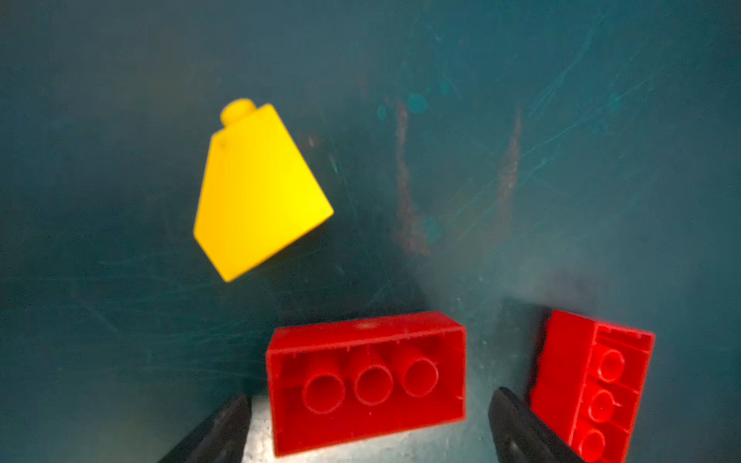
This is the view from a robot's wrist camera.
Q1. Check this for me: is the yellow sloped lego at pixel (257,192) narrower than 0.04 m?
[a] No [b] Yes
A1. [b]

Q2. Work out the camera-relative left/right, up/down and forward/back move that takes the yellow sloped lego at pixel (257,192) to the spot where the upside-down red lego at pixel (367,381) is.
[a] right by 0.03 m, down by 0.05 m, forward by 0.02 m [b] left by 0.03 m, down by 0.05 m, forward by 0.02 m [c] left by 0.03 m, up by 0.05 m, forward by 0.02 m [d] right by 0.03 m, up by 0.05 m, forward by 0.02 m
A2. [a]

